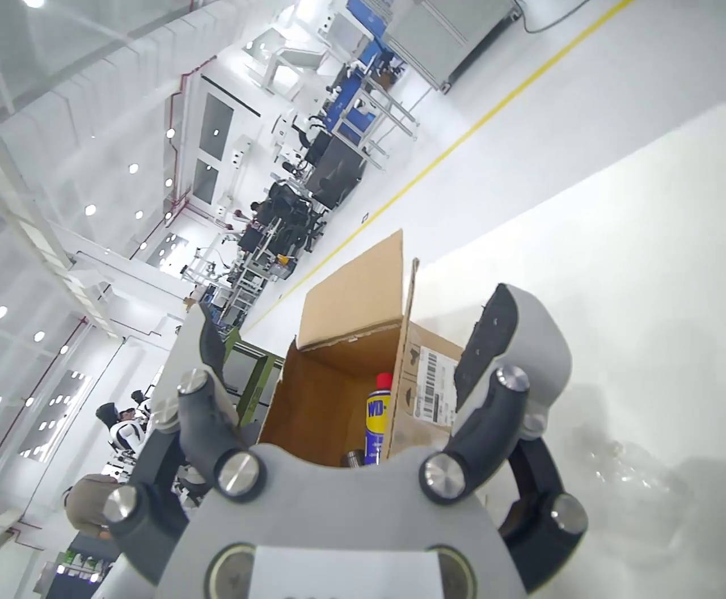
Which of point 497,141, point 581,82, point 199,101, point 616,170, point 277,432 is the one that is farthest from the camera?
point 199,101

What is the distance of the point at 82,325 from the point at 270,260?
177.00 inches

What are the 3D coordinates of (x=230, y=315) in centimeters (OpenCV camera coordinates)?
(-254.1, 54.0, 550.9)

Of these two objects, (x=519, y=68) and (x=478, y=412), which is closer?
(x=478, y=412)

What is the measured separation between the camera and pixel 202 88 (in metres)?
5.159

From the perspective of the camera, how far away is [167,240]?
19.168 ft

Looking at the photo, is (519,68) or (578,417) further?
(519,68)

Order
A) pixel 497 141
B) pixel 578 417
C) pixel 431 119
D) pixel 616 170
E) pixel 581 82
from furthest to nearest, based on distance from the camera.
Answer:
pixel 431 119, pixel 497 141, pixel 581 82, pixel 616 170, pixel 578 417

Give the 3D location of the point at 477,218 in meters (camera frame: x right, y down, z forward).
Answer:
(0.716, -0.411, 1.552)

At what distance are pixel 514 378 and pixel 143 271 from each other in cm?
640.7

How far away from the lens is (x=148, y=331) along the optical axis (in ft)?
18.264

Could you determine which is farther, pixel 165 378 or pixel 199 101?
pixel 199 101

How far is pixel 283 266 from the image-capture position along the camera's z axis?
4.629 metres

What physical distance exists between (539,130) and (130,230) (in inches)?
278.39

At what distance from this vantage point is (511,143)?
5.250 ft

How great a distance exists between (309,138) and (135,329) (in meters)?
5.221

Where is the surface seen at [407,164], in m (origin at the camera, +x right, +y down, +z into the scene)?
(0.569, -1.342, 2.899)

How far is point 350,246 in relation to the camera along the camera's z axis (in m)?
3.133

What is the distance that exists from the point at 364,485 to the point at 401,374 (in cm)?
22.0

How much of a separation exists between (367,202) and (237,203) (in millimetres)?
3692

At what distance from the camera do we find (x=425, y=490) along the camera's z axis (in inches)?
2.12

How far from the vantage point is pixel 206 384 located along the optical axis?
74 millimetres

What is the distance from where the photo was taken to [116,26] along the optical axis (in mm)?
3162
